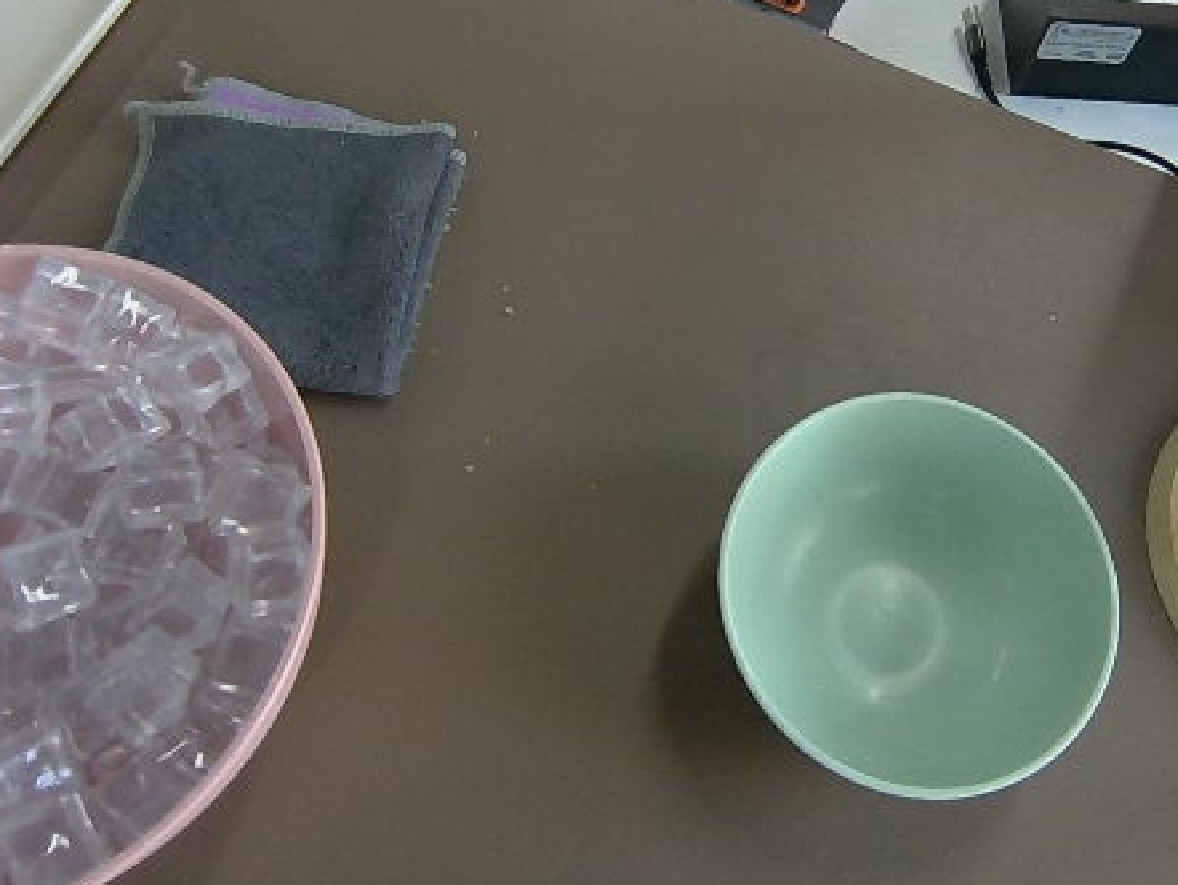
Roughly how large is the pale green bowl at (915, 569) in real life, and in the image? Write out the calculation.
Real size ≈ 13.3 cm
Opposite edges: (772, 449), (1067, 745)
Apparent size = √((1067 − 772)² + (745 − 449)²) = 418 px
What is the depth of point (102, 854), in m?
0.32
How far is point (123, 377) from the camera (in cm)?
39.1
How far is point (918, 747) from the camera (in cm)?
40.7
